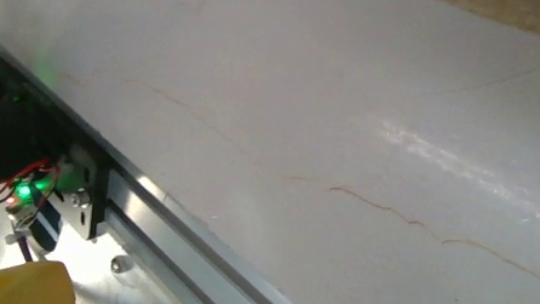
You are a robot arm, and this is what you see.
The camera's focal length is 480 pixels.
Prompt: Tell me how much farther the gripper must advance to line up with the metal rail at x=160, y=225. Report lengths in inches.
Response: About 5.9 in.

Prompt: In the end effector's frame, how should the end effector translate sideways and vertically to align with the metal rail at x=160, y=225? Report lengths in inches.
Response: 3.4 in to the left / 4.3 in down.

